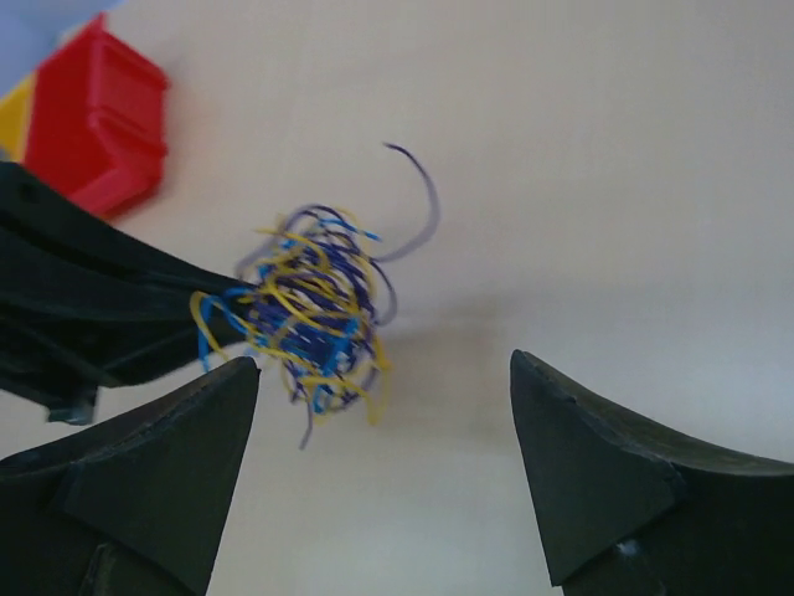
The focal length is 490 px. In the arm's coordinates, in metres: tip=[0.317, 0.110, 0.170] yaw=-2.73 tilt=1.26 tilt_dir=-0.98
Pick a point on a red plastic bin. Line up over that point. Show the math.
Red plastic bin: at (117, 143)
Where the gripper would land: (522, 413)
Error right in the image ≈ -0.338 m
Error up in the image ≈ 0.261 m
Image right, in the arm's axes = (cos(yaw), sin(yaw)) = (cos(-2.73), sin(-2.73)) = (-0.916, -0.400)
Image up, in the arm's axes = (-sin(yaw), cos(yaw)) = (0.400, -0.916)
Move = error right × image right + error up × image up = -0.338 × (-0.916, -0.400) + 0.261 × (0.400, -0.916) = (0.414, -0.104) m
New position = tip + move = (0.317, 0.110) + (0.414, -0.104) = (0.731, 0.006) m
Length of the move = √(0.414² + (-0.104)²) = 0.427 m
Lined up before moving (within 0.02 m)? 0.427 ≥ 0.02, so no
